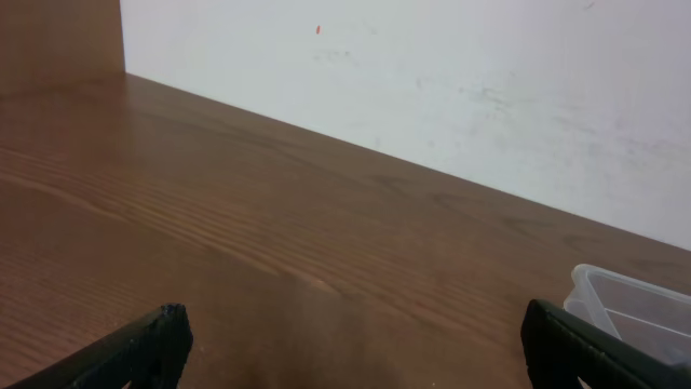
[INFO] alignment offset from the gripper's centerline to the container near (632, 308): right by 9.2 inches; down by 5.3 inches
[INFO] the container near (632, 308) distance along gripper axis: 5.7 inches
